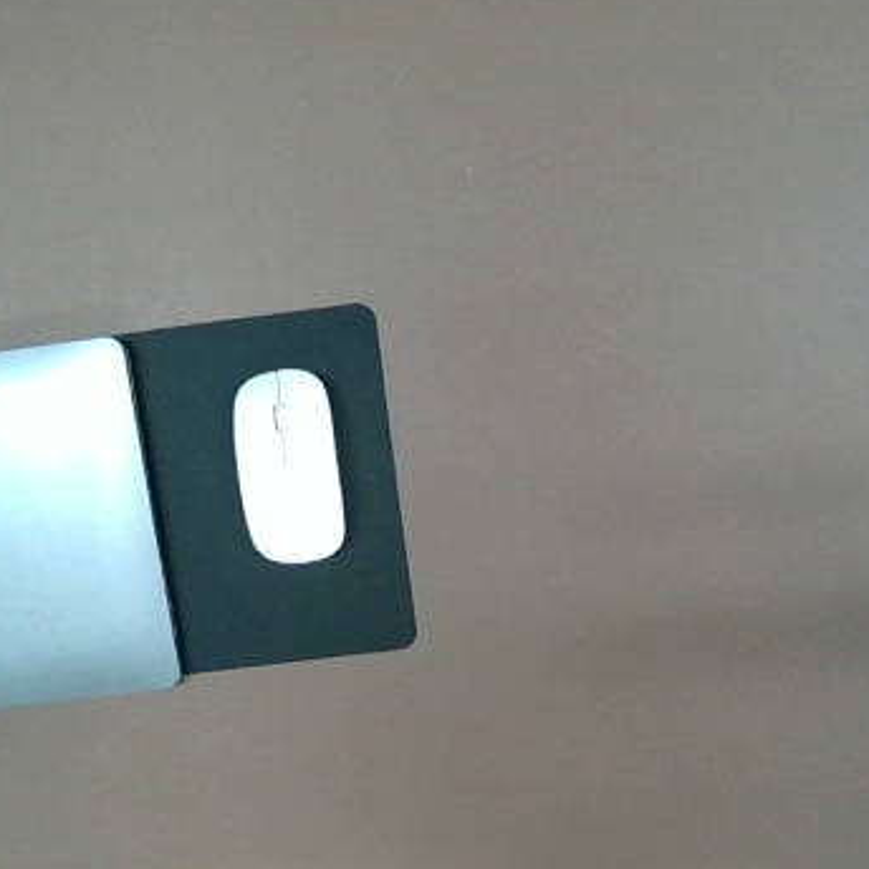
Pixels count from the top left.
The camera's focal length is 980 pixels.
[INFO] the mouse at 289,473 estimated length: 115 millimeters
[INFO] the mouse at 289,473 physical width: 59 millimeters
